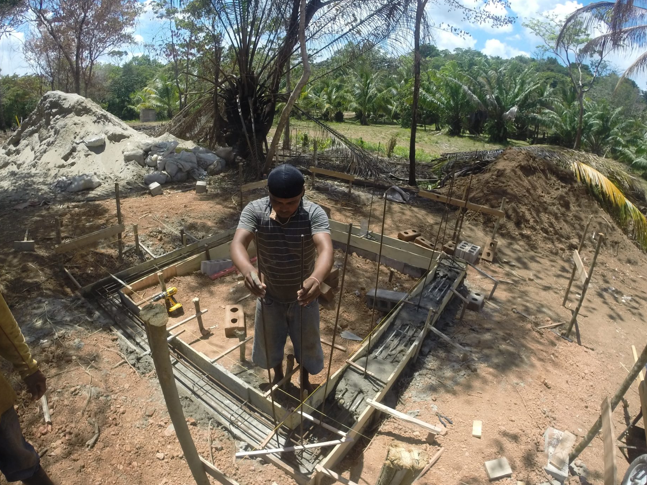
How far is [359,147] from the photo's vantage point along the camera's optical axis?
9.99m

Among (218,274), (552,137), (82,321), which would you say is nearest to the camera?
(82,321)

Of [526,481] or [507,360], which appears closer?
[526,481]

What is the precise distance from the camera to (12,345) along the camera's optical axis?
6.54ft

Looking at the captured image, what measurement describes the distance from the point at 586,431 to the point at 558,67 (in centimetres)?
6444

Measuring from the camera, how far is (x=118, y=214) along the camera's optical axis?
5156 mm

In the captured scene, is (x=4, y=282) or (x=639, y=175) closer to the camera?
(x=4, y=282)

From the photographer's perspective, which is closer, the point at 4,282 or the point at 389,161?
the point at 4,282

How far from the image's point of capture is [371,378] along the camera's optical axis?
3566mm

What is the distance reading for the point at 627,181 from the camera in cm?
975

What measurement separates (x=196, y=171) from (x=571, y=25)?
1216 centimetres

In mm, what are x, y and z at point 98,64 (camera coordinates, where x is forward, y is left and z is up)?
(26418, 14295, 11305)

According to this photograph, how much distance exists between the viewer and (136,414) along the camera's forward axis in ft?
10.4

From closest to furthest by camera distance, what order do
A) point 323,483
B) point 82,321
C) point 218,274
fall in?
point 323,483
point 82,321
point 218,274

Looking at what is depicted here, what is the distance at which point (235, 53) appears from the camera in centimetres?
982

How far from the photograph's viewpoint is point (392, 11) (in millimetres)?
8705

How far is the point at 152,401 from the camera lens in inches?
130

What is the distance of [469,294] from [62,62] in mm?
21585

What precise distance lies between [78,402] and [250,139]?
8.22 meters

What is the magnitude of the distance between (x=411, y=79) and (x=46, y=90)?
19768 mm

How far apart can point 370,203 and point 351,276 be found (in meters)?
2.98

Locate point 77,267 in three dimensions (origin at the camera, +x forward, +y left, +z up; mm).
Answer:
(5116, 3034, -316)

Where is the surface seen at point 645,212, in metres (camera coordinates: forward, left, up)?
(9.71, -7.88, 0.74)
